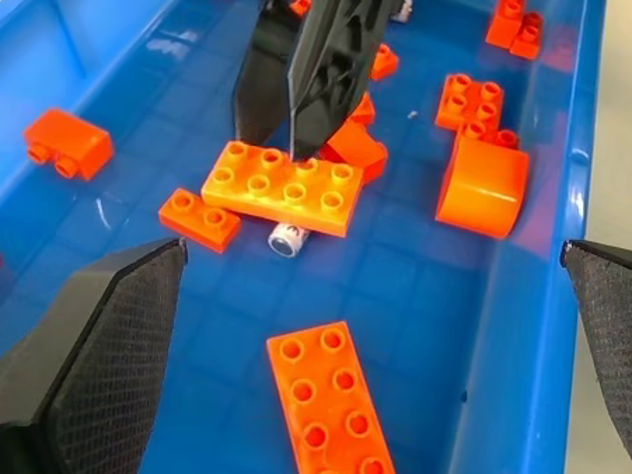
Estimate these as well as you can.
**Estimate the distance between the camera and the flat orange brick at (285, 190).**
0.217 m

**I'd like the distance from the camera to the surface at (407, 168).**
0.259 m

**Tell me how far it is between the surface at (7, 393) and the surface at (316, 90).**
0.153 m

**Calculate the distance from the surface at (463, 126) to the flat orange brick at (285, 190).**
0.102 m

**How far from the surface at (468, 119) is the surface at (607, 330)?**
0.194 m

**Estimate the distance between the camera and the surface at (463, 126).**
0.265 m

